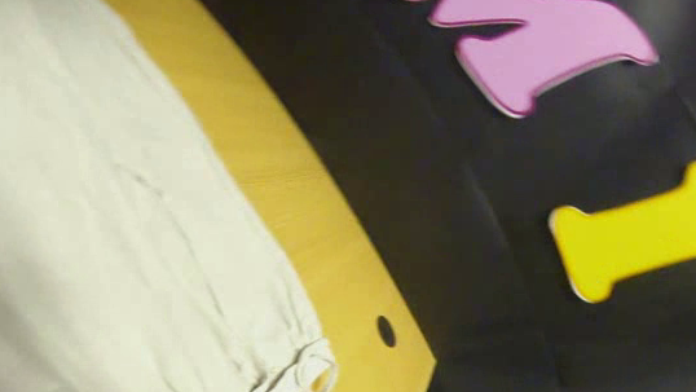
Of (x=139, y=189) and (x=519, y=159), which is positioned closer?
(x=139, y=189)

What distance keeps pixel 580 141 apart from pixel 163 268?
56.5 cm

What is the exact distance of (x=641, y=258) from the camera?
49.0cm

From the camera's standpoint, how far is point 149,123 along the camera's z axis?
0.39 meters

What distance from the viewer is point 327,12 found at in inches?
25.49

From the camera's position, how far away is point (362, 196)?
0.70 meters

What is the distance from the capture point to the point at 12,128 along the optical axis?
0.787 feet

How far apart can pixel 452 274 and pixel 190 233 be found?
1.497ft

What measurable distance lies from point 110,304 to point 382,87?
53.9cm

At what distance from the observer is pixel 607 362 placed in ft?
1.77

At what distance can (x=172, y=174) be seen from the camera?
36.9 centimetres

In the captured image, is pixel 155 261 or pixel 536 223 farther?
pixel 536 223

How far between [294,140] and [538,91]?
395mm

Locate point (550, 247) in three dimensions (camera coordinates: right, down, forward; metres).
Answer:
(0.307, 0.069, 0.573)

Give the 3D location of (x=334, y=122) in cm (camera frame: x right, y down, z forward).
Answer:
(-2.0, -14.3, 69.5)

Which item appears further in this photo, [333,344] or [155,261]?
[333,344]

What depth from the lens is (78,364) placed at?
0.18m
